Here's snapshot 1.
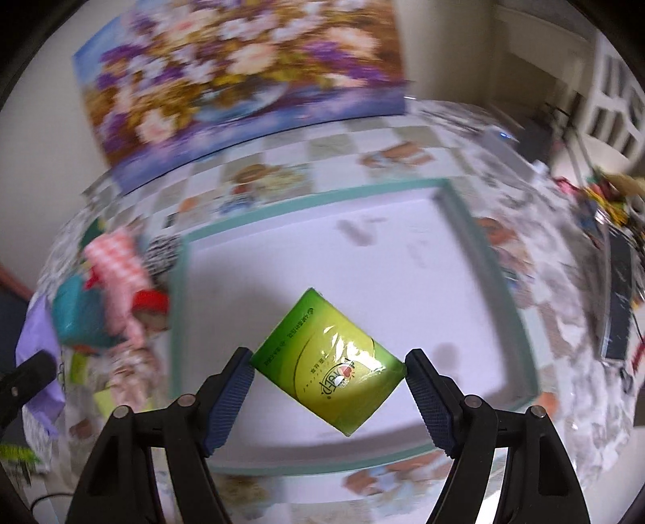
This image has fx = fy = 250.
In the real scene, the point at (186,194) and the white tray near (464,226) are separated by 0.373 m, point to point.
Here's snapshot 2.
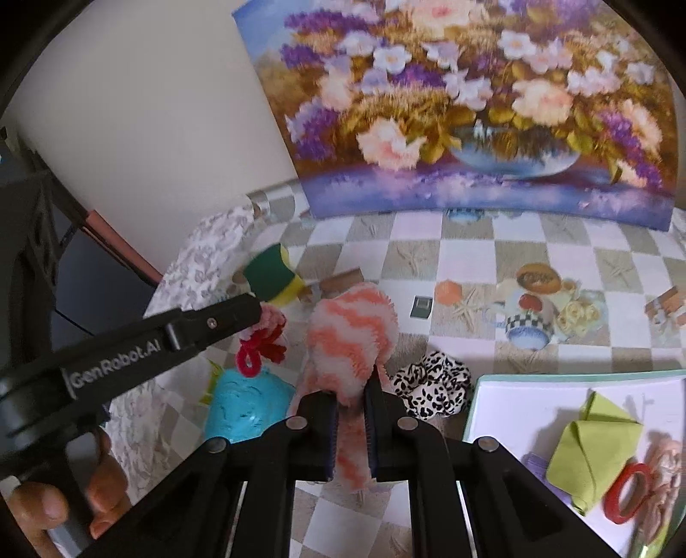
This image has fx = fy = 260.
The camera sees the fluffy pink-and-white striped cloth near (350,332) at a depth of 0.103 m.
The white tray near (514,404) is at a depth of 0.179 m.
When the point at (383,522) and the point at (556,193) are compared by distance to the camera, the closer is the point at (383,522).
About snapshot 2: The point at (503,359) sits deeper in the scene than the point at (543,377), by 0.047 m.
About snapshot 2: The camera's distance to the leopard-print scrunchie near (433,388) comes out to 0.189 m.
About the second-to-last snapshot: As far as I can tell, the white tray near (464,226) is 0.216 m from the camera.
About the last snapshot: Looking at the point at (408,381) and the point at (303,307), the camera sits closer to the point at (408,381).
